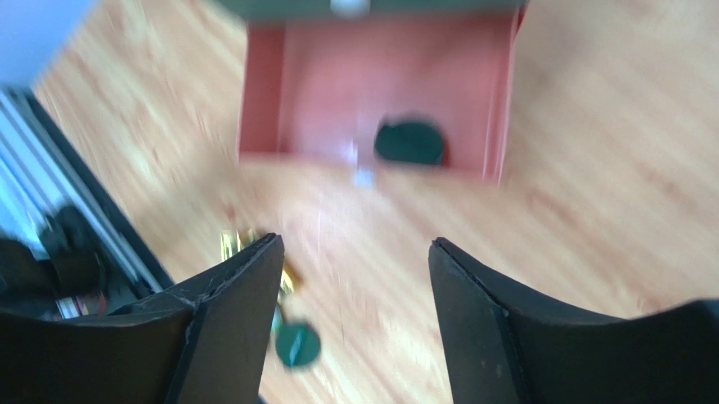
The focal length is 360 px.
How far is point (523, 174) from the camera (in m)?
0.337
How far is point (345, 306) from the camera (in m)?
0.382
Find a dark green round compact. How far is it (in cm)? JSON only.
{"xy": [298, 340], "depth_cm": 39.3}
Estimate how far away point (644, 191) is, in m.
0.312
